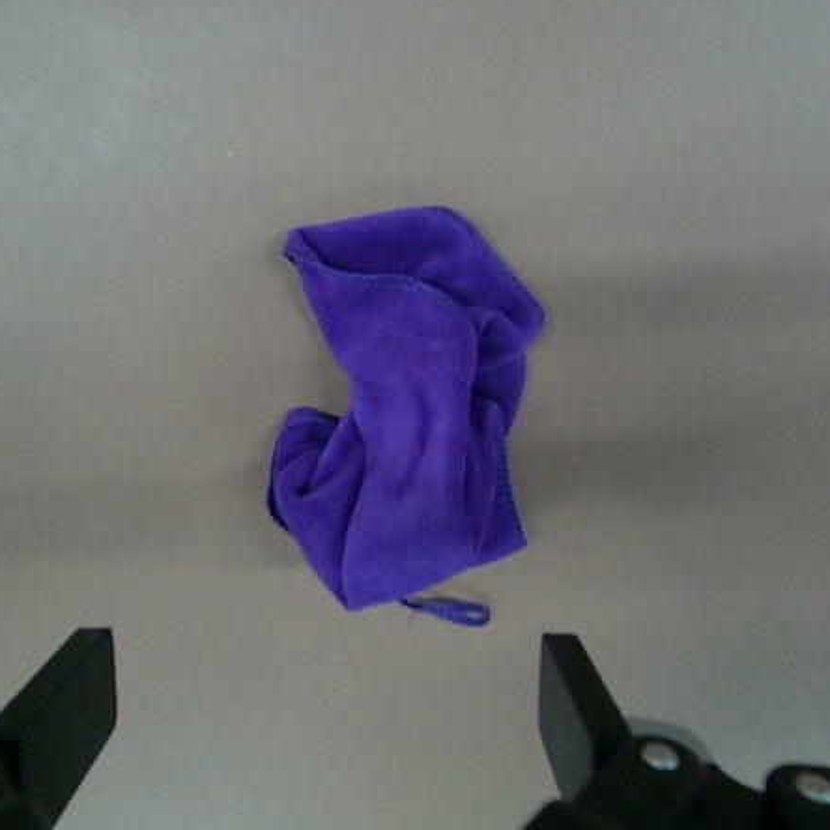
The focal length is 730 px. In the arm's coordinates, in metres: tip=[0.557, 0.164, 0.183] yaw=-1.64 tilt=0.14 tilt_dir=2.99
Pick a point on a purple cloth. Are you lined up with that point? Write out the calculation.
Purple cloth: pixel (391, 494)
Going straight down, the gripper lands at: (357, 427)
Error right in the image ≈ 0.014 m
Error up in the image ≈ -0.020 m
Image right, in the arm's axes = (cos(yaw), sin(yaw)) = (cos(-1.64), sin(-1.64)) = (-0.069, -0.998)
Image up, in the arm's axes = (-sin(yaw), cos(yaw)) = (0.998, -0.069)
Move = error right * image right + error up * image up = 0.014 * (-0.069, -0.998) + (-0.020) * (0.998, -0.069) = (-0.021, -0.013) m
Goal = tip + move = (0.557, 0.164) + (-0.021, -0.013) = (0.536, 0.151) m
Length of the move = sqrt((-0.021)^2 + (-0.013)^2) = 0.025 m
Lined up (within 0.02 m)? 0.025 >= 0.02, so no
